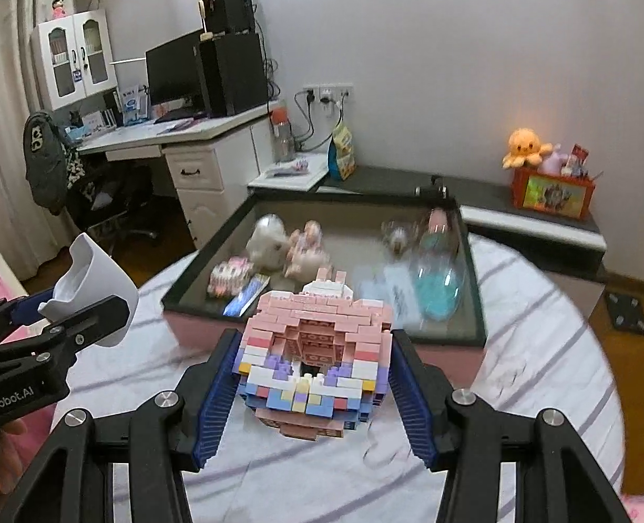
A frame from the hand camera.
**Question:** Check if the spot at pixel column 342, row 79 is closer to camera than the spot at pixel column 78, row 111.
**Answer:** yes

**Question:** What's the distance to the spot at pixel column 332, row 196 from the camera position? [centimetres]
**Answer:** 42.3

**Question:** Say how far the spot at pixel column 460, row 21 is from the spot at pixel column 332, row 196. [centimetres]
**Answer:** 111.3

**Question:** Based on this photo, what's the distance between the spot at pixel column 340, row 348 and the spot at pixel column 342, row 79? [centimetres]
**Answer:** 144.4

